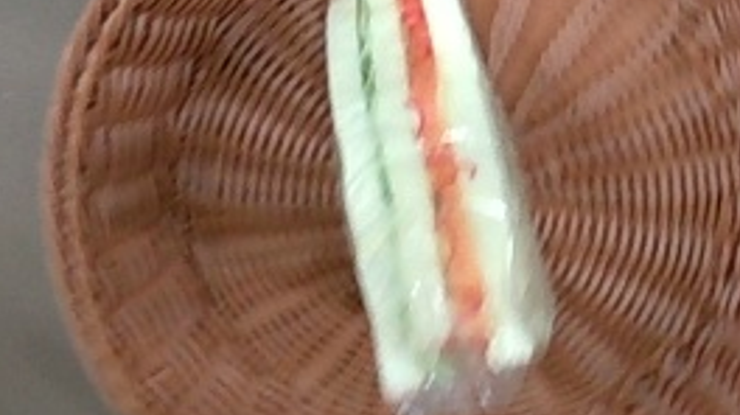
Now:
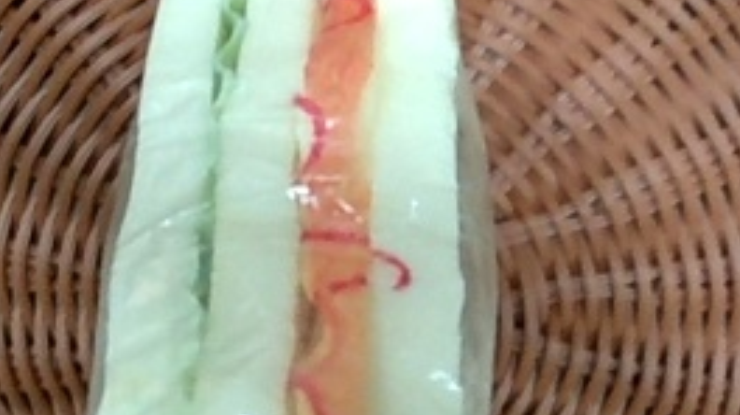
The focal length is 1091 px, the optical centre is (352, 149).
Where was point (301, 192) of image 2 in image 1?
[419, 146]
